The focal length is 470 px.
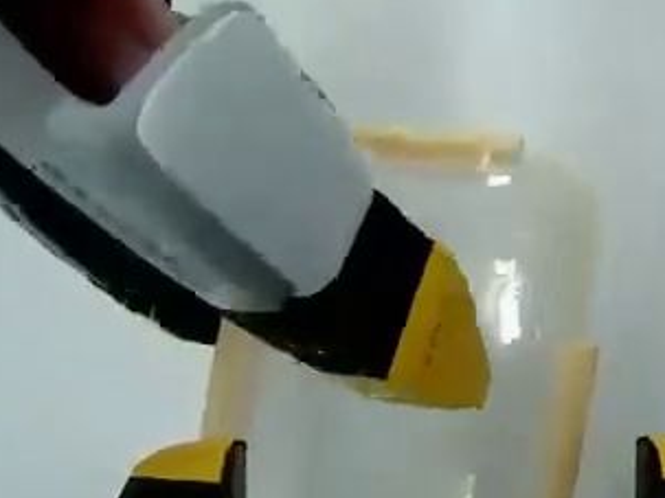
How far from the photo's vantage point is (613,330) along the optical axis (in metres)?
0.171

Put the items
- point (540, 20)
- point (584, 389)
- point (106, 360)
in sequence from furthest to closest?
point (106, 360)
point (540, 20)
point (584, 389)

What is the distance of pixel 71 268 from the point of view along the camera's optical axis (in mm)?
314

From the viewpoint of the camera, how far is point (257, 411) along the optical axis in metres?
0.224

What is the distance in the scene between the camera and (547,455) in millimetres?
168

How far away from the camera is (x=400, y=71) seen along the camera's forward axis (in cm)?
25.0

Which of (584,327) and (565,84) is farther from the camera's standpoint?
(565,84)

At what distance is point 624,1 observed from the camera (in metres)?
0.211

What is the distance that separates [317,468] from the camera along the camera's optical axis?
0.205 meters

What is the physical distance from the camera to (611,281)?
0.177m

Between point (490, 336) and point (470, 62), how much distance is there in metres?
0.149

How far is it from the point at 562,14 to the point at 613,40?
35 millimetres

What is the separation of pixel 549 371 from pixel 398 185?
0.116m

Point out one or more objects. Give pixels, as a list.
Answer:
- clear plastic container [433,463]

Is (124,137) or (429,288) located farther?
(429,288)

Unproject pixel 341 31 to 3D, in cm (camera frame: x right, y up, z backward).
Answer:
(0.0, 13.8, -27.6)

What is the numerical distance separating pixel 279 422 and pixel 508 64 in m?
0.221

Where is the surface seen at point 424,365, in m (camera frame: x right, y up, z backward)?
(0.014, -0.019, -0.073)
